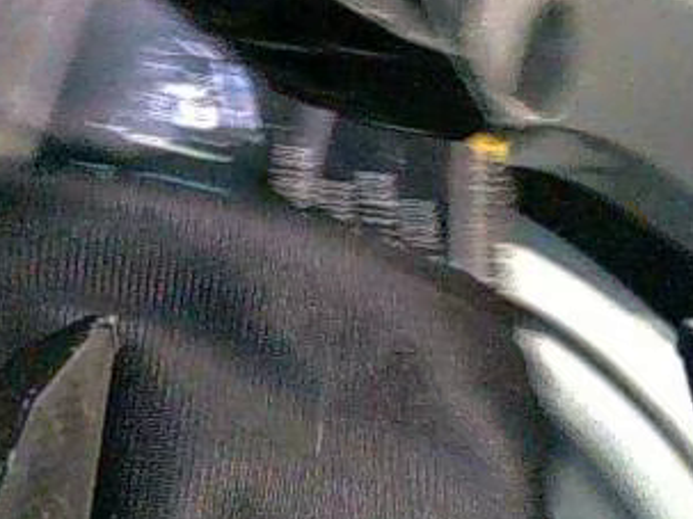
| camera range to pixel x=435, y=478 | 12.9 centimetres |
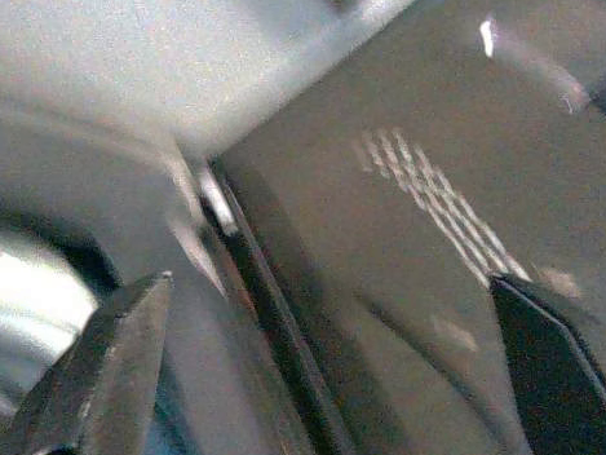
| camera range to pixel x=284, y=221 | 38.1 centimetres |
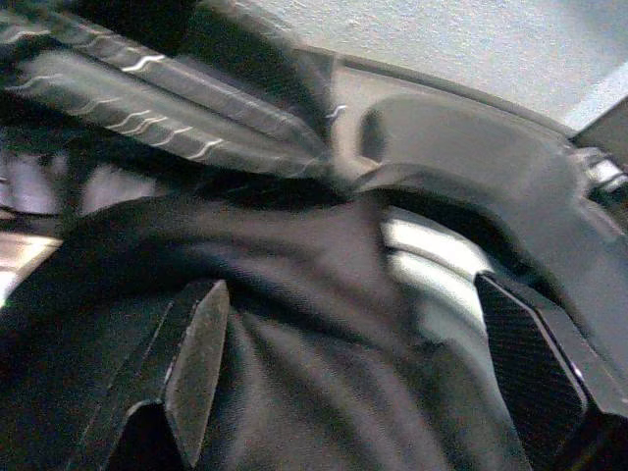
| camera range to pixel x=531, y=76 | 50.8 centimetres |
